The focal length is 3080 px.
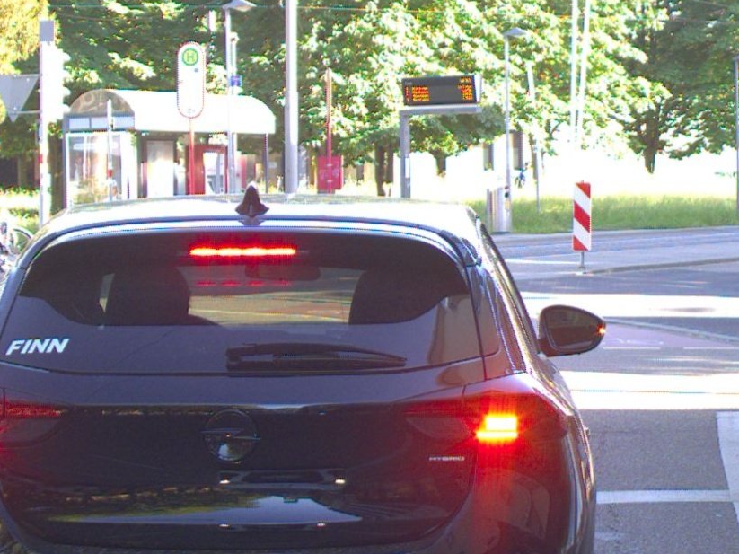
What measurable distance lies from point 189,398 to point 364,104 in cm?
6854

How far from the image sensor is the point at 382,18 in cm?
7590

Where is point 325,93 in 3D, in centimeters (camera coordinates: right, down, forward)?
(-94, -392, 6627)

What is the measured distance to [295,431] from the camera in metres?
6.98

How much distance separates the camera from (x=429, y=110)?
76595mm

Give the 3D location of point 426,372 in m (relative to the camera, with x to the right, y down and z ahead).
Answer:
(0.13, 0.22, 7.11)

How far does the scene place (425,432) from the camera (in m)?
6.93

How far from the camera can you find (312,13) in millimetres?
77305

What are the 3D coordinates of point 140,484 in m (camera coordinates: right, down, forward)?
(-0.52, 0.47, 7.04)

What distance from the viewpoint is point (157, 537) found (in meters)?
6.88

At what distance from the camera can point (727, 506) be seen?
1394 cm

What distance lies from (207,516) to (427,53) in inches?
2791

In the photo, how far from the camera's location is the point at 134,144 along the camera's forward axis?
59.3 m

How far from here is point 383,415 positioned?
275 inches

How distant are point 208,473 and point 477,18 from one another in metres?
70.8

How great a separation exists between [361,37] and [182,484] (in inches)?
2752

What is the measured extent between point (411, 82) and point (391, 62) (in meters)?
0.79

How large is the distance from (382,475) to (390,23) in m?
69.3
